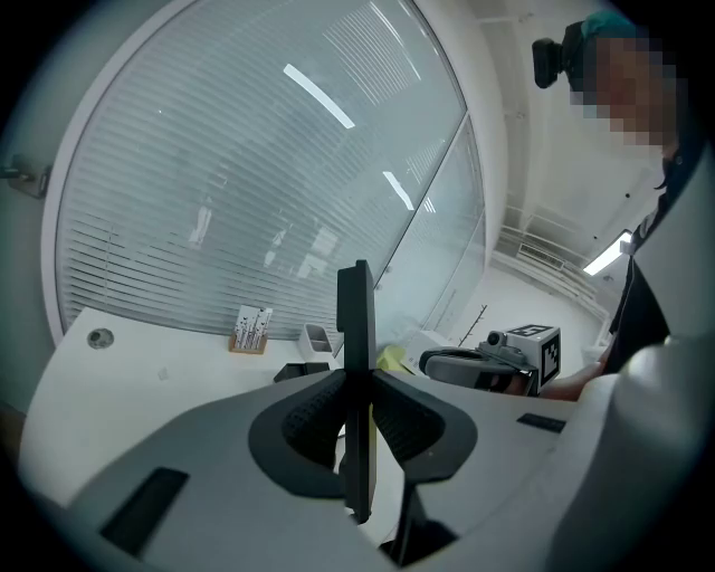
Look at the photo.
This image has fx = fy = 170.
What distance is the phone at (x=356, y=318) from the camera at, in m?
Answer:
0.109 metres
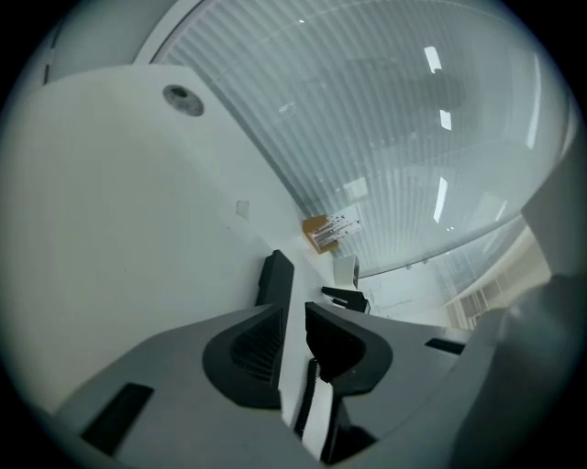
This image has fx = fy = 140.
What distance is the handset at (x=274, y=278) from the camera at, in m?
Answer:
0.161 metres
